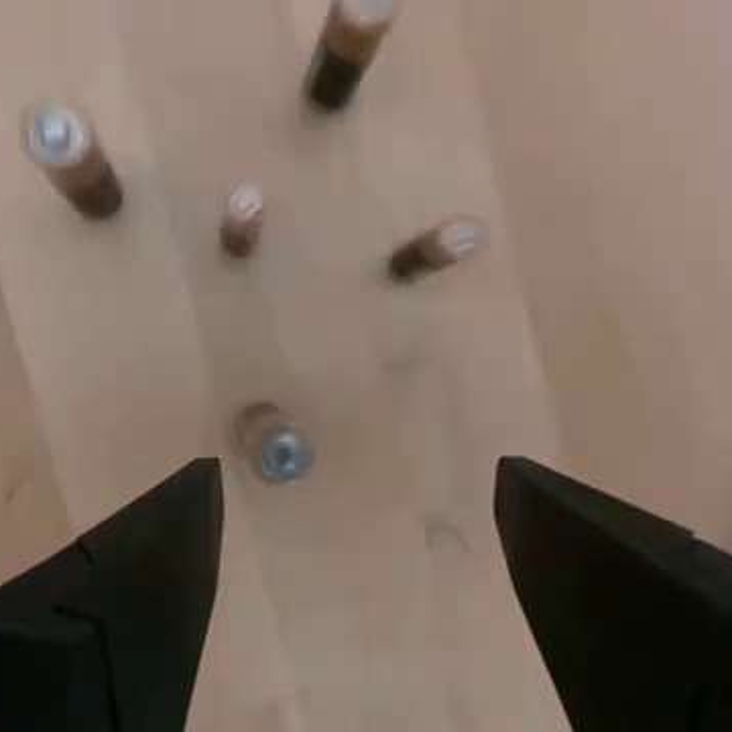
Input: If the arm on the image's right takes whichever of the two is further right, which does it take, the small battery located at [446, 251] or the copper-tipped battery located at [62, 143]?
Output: The small battery
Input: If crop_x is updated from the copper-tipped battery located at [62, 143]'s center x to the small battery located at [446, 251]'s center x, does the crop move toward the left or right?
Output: Right
